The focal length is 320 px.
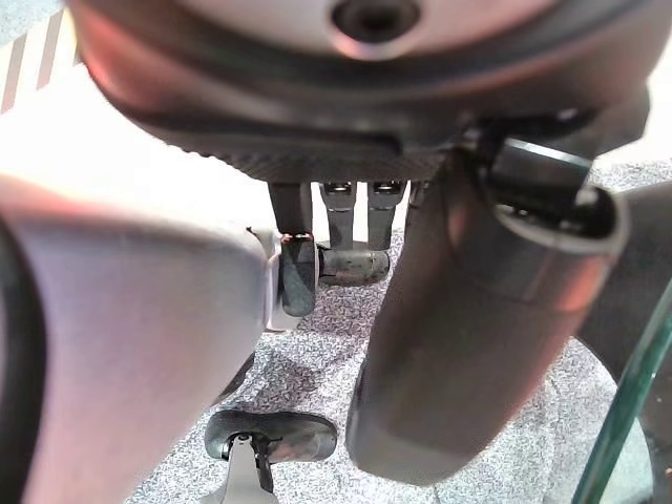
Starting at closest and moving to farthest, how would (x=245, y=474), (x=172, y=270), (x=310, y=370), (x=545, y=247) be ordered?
(x=545, y=247) → (x=172, y=270) → (x=245, y=474) → (x=310, y=370)

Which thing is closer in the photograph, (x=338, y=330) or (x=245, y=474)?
(x=245, y=474)

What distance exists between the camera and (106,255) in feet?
0.21

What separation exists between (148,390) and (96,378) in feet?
0.06

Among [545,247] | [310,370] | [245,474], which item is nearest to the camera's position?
[545,247]

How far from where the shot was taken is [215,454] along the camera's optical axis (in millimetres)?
465

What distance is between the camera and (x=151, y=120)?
5.7 cm

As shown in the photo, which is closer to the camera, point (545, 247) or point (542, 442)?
point (545, 247)

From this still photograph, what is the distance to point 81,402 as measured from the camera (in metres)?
0.06

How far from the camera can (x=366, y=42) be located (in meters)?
0.05

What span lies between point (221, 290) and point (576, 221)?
0.11 metres

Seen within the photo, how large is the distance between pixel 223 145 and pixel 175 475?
64.5cm

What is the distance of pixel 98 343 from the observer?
0.214ft

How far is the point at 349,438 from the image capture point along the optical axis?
10.1 cm

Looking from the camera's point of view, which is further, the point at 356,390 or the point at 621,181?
the point at 621,181

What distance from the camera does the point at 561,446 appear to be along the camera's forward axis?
548 millimetres

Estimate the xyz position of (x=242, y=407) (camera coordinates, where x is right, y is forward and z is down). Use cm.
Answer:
(-17.6, 50.7, 22.6)

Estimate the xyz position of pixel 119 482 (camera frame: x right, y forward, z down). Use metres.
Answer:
(-0.058, 0.079, 0.054)

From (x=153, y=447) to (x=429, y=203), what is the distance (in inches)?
3.96

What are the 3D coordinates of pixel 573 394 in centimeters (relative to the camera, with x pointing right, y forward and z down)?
(37.4, 54.1, 21.8)

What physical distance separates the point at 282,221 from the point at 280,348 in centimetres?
41.7

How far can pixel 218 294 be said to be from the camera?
0.377ft

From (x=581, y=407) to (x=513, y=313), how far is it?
0.65 meters
